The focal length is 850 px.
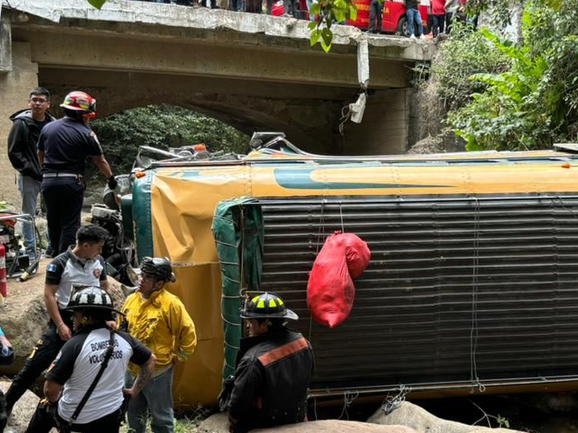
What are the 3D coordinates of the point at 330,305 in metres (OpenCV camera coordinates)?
(0.33, 0.69, 6.59)

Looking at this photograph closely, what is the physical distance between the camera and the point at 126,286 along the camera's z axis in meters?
8.65

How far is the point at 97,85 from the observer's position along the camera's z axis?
22.1 m

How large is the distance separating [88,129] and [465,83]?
11.5 metres

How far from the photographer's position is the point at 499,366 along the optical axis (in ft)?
24.2

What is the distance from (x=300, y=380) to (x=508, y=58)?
39.2ft

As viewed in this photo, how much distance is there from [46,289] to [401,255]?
285 cm

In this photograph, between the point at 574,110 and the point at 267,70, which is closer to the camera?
the point at 574,110

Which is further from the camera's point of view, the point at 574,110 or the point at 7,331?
the point at 574,110

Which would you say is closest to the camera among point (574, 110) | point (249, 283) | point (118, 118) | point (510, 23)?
point (249, 283)

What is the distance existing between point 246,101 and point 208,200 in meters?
16.9

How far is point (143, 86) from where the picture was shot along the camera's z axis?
22384 millimetres

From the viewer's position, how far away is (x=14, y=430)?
18.3 ft

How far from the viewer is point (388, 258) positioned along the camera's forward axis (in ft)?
23.3

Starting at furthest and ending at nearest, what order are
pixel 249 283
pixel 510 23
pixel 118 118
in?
pixel 118 118
pixel 510 23
pixel 249 283

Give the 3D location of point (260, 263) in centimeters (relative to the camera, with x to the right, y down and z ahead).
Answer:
(-22, 38, 685)

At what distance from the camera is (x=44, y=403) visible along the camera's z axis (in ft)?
16.4

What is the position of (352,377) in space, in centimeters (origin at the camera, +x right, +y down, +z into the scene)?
(54, 135, 712)

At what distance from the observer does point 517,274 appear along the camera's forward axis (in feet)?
24.0

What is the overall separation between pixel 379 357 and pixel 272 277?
1160 mm

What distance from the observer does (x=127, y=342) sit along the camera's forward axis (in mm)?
5003

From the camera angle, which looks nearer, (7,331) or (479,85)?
(7,331)

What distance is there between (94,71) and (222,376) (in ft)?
51.6
